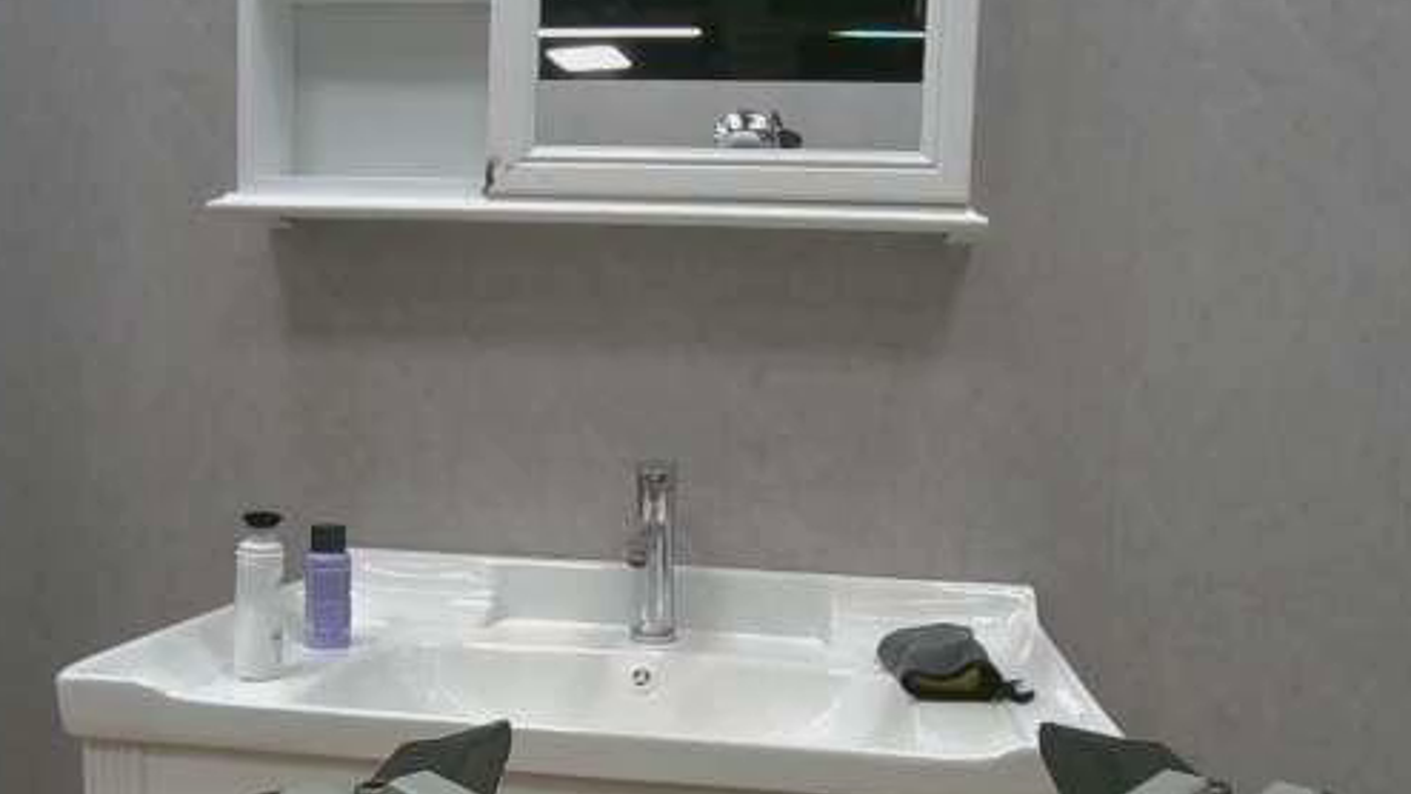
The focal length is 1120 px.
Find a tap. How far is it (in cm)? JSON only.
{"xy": [658, 478], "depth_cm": 115.0}
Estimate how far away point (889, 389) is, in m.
1.213
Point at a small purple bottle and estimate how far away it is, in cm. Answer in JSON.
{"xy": [327, 564], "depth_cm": 109.3}
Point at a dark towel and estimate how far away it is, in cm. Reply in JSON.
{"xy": [943, 664], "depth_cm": 100.8}
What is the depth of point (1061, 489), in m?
1.206
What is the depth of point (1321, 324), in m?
1.159
